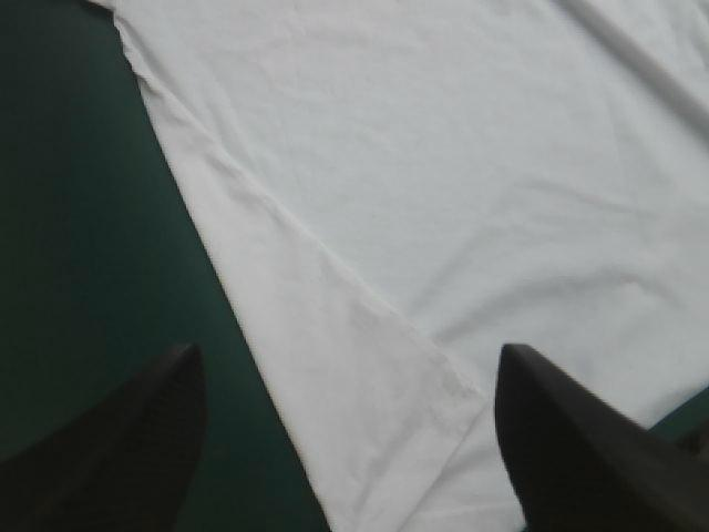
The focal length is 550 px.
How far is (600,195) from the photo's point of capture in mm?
408

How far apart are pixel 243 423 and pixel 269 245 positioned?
11.6 centimetres

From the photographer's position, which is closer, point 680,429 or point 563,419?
point 563,419

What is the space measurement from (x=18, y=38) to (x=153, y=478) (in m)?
0.421

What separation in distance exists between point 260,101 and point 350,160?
3.17 inches

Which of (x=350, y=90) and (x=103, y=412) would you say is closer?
(x=103, y=412)

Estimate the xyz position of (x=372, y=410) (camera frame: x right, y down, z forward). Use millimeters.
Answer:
(14, 108, 346)

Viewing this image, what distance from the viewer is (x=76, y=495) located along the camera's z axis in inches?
2.63

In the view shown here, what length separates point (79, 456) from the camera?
75mm

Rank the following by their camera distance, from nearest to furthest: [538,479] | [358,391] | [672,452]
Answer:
[672,452] < [538,479] < [358,391]

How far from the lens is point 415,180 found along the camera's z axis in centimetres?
39.9

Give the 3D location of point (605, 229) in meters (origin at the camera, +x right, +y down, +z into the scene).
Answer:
(0.185, -0.006, 0.400)

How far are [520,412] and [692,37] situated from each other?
482mm

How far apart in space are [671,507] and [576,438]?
0.021 m

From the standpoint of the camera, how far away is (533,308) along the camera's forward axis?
37.7 centimetres

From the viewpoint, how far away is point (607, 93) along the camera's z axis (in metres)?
0.437

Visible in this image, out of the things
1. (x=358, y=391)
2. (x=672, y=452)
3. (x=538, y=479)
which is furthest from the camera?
(x=358, y=391)

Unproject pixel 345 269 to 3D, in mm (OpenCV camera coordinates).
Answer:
(-3, 21, 373)

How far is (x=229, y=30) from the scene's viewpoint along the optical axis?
1.387 ft

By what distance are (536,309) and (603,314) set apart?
4.7 centimetres

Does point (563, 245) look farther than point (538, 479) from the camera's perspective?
Yes

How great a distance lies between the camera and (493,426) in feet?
1.145

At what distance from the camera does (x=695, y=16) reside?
1.538ft
